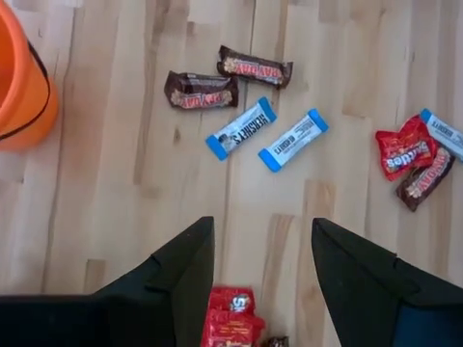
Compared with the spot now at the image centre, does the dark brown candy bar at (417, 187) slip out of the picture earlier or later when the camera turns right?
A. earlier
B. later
B
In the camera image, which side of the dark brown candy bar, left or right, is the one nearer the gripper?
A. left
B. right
A
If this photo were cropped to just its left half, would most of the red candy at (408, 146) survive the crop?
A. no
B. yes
A
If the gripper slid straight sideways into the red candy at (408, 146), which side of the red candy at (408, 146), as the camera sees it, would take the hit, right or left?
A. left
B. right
A
